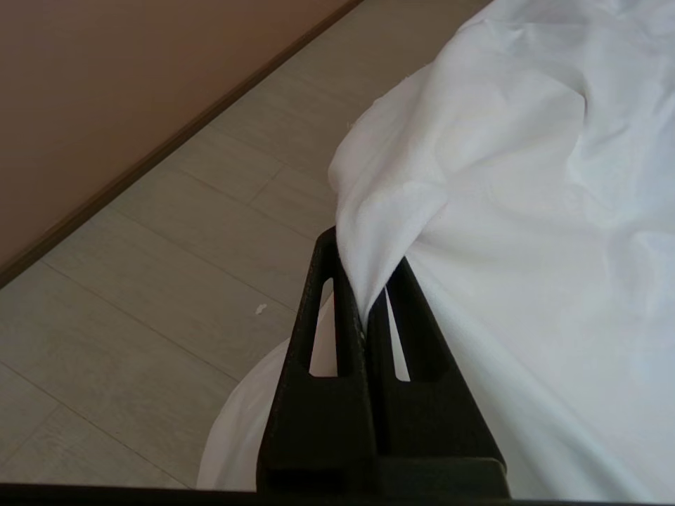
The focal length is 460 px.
Input: Which one is less deep in the scene, pixel (314, 165) or pixel (267, 333)?
[1] pixel (267, 333) [2] pixel (314, 165)
Output: 1
Input: the depth at pixel (59, 165)?
[1] 86 centimeters [2] 41 centimeters [3] 60 centimeters [4] 28 centimeters
Output: 1
Input: How far away does pixel (261, 242) sit from the point where this was shot?
[1] 108 centimeters [2] 209 centimeters
Output: 1
Input: Find the depth of pixel (358, 99).
[1] 93 centimeters [2] 57 centimeters [3] 152 centimeters [4] 249 centimeters
Output: 3
Input: Work out how far pixel (291, 140) is from the camera's viewpoint.
[1] 133 centimeters [2] 284 centimeters [3] 606 centimeters [4] 62 centimeters
Output: 1
Input: Please tell me the depth of pixel (183, 155) as seen from the camera.
[1] 120 centimeters [2] 456 centimeters [3] 61 centimeters [4] 234 centimeters
Output: 1
Input: Distance, pixel (59, 165) to pixel (314, 165)?
[1] 231 centimeters [2] 64 centimeters [3] 121 centimeters
Output: 2
